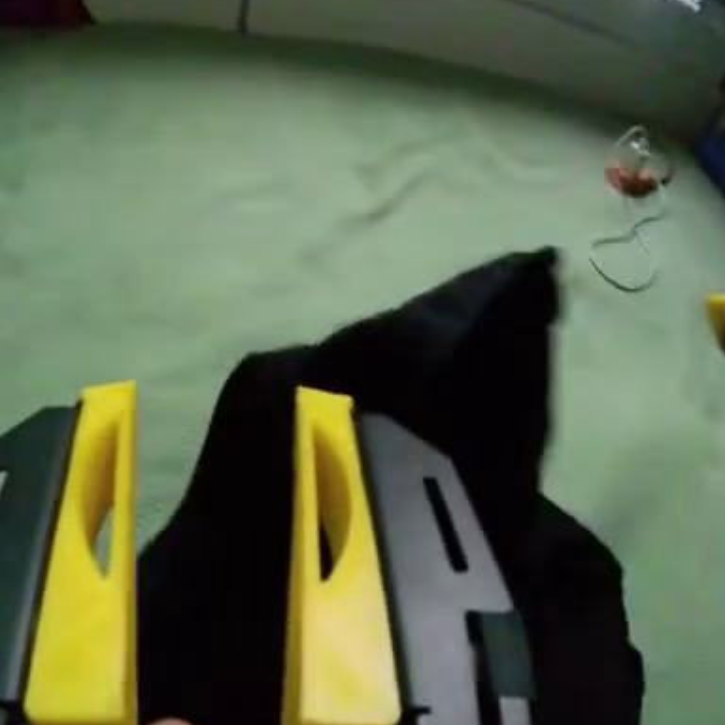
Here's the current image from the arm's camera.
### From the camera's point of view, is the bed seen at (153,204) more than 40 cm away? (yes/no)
Yes

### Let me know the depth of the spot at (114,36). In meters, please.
I'd say 1.264 m.

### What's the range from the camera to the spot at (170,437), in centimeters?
About 54.0 cm.

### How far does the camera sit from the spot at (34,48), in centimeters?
About 115.6 cm from the camera.

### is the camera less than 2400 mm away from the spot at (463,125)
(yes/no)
Yes

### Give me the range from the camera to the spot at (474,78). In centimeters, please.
Depth: 156.1 cm.

